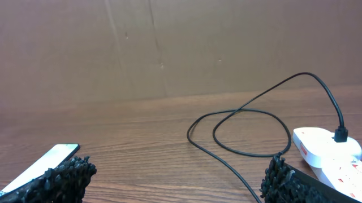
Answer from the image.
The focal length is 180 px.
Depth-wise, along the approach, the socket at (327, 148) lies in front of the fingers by 5.6 inches.
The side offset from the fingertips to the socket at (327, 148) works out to 8.5 inches right.
